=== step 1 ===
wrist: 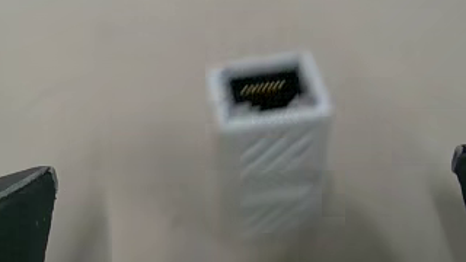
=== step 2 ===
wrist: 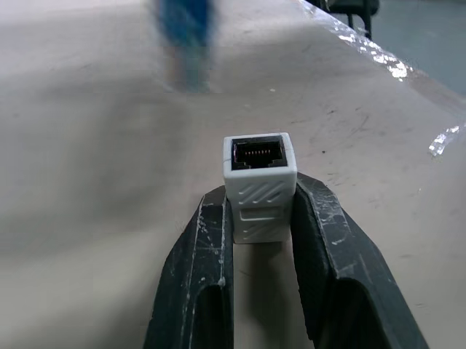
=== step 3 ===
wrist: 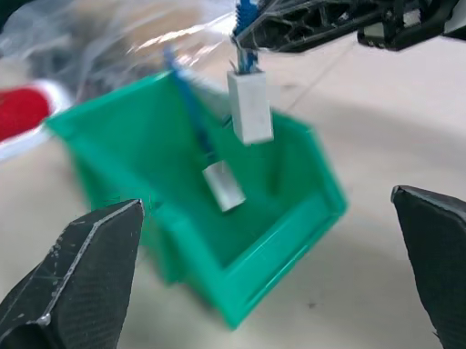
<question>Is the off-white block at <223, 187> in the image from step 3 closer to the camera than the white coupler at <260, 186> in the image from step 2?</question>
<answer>No</answer>
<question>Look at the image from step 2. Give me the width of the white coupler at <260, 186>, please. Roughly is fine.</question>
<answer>0.02 meters</answer>
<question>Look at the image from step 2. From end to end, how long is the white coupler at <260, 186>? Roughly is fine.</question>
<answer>0.04 meters</answer>
